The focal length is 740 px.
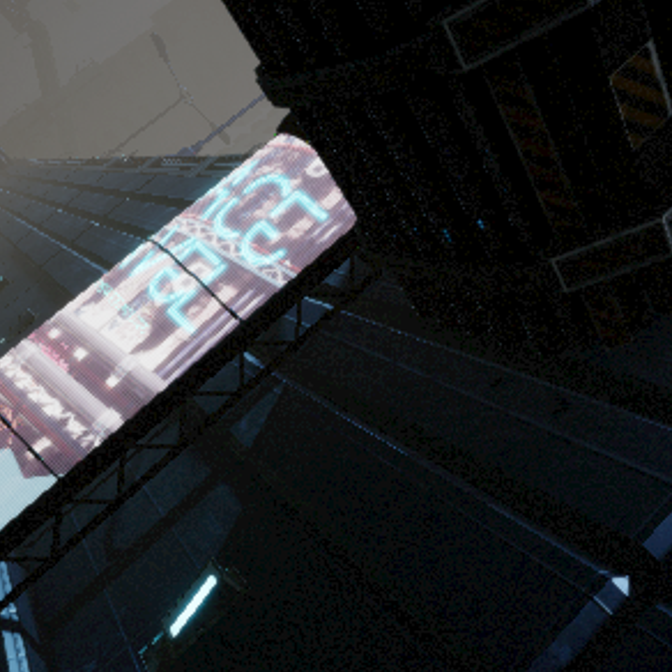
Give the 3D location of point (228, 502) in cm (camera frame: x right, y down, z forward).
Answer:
(-89, 146, 632)

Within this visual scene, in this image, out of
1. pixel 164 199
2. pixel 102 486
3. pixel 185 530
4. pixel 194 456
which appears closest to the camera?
pixel 185 530

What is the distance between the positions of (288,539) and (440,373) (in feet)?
5.55

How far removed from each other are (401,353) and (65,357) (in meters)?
8.08

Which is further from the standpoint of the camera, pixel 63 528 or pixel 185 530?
pixel 63 528

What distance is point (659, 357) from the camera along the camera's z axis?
14.2 feet

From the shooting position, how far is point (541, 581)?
11.5 feet

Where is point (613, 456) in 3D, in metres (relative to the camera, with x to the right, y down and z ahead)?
(1.55, 0.67, 3.89)

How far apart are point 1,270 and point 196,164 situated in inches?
276

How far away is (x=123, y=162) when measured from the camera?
29649 mm

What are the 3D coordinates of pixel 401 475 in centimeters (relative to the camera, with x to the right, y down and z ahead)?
(45, 96, 488)

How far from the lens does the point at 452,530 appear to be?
4.17 metres

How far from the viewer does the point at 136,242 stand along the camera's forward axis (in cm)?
1522

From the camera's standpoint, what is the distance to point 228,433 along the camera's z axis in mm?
6873

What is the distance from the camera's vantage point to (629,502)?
11.7 feet

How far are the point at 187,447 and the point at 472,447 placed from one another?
12.5 feet

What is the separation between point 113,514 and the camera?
24.3ft

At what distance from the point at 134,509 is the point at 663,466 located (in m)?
5.21

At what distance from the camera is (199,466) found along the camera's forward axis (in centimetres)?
717

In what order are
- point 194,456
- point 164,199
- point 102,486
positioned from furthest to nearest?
point 164,199
point 102,486
point 194,456

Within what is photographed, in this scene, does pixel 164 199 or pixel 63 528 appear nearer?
pixel 63 528

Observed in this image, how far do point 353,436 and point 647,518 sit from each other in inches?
103
